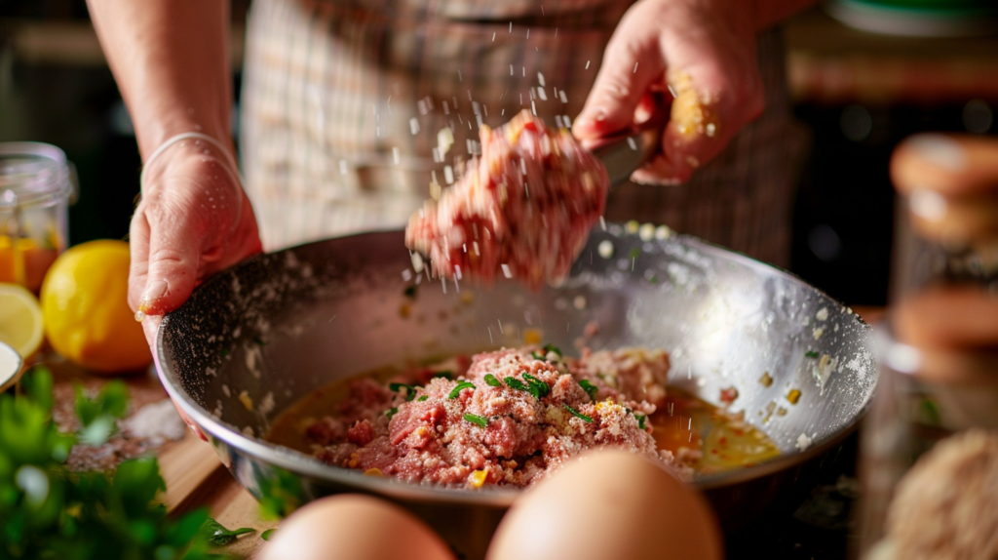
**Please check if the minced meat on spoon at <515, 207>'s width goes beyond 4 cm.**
Yep.

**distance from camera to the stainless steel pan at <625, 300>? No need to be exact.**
60 cm.

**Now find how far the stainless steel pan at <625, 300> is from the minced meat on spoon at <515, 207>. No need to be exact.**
12 cm.

